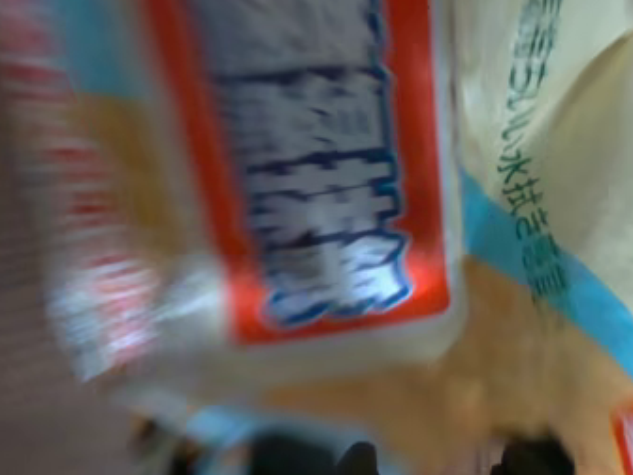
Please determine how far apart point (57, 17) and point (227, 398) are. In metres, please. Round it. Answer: About 0.09 m.
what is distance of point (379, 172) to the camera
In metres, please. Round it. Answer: About 0.13 m.
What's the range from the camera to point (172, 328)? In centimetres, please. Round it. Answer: About 15 cm.
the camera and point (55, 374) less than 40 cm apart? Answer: Yes.
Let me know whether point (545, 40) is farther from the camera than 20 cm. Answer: No.
